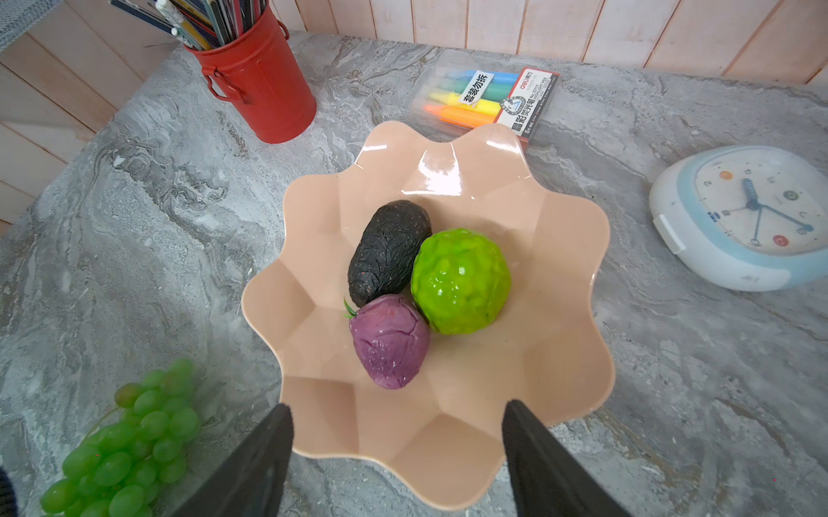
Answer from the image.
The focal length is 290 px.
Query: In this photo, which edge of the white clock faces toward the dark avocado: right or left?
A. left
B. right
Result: A. left
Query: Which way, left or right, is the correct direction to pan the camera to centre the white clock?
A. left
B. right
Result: B. right
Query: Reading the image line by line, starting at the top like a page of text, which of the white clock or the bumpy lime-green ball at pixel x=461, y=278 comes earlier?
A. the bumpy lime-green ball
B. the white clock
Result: B. the white clock
